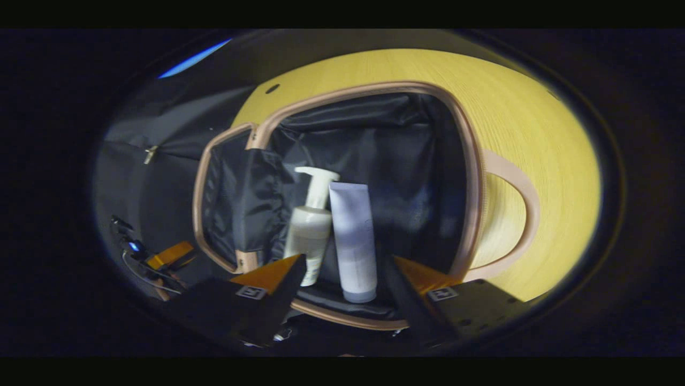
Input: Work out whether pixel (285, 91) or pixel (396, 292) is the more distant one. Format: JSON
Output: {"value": "pixel (285, 91)"}
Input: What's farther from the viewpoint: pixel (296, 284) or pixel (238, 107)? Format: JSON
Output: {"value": "pixel (238, 107)"}
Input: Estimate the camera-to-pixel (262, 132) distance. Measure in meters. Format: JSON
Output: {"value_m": 0.182}
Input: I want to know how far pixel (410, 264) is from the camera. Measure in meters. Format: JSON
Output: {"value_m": 0.126}
